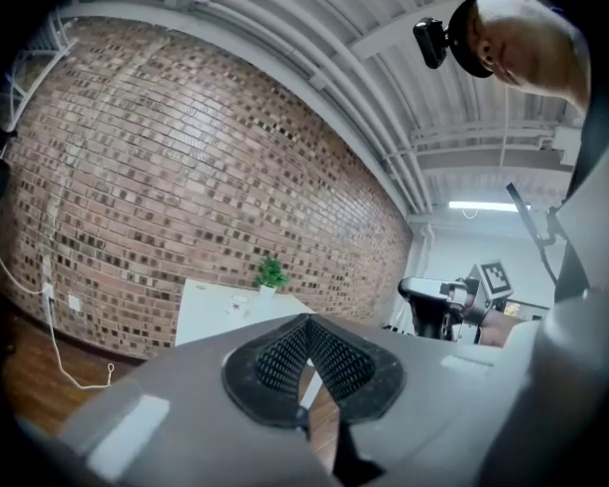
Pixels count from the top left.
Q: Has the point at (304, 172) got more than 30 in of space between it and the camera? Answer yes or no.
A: Yes
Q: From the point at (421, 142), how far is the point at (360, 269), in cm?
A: My estimate is 177.0 cm.
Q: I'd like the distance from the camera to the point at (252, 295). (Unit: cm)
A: It's roughly 93.2 cm from the lens.
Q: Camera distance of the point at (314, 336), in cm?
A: The point at (314, 336) sits about 9.2 cm away.
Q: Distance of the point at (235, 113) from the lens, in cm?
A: The point at (235, 113) sits about 76.6 cm away.
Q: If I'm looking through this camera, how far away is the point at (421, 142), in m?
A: Depth: 1.316 m.
